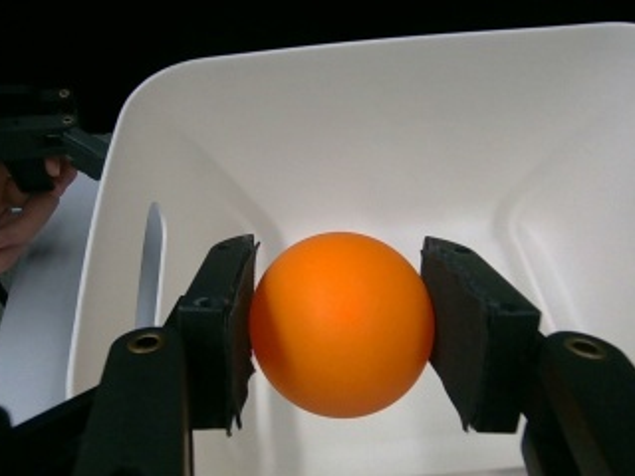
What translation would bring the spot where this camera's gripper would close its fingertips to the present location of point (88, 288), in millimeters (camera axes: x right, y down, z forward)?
(-76, 8, 21)

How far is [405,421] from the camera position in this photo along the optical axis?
0.813ft

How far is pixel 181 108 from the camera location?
0.208 meters

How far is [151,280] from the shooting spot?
29.5 cm

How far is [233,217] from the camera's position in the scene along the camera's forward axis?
0.282m

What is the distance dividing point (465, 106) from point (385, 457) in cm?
19.9

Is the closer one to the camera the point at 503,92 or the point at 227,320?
the point at 227,320

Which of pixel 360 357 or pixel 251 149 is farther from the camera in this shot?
pixel 251 149

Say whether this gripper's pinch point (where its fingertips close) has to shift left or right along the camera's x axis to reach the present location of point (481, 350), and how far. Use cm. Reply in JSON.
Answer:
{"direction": "right", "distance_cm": 2.4}

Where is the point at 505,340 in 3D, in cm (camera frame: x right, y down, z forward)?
(3.0, 1.7, 7.1)

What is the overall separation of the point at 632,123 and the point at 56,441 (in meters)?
0.289

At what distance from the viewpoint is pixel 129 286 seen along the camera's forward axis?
0.527 ft

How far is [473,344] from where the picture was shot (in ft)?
0.249

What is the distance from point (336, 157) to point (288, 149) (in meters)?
0.031

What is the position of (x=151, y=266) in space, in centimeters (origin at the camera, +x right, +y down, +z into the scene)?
(-11.8, 2.0, 30.0)

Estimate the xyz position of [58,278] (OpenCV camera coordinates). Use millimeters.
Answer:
(-184, 29, 295)

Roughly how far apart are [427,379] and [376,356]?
0.198m

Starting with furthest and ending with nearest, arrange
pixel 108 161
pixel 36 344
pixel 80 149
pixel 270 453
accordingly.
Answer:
pixel 36 344
pixel 270 453
pixel 80 149
pixel 108 161

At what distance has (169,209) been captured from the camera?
8.43 inches

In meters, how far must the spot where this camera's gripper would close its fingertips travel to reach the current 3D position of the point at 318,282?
0.028

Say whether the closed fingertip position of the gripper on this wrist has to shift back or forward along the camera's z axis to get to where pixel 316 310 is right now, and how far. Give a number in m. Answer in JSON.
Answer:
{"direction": "back", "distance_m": 0.030}

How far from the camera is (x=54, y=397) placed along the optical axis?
253mm

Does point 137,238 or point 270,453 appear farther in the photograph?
point 270,453

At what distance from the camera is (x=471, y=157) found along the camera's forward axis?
27.9 cm

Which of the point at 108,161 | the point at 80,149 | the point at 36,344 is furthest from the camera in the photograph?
the point at 36,344

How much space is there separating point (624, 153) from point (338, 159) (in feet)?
0.520
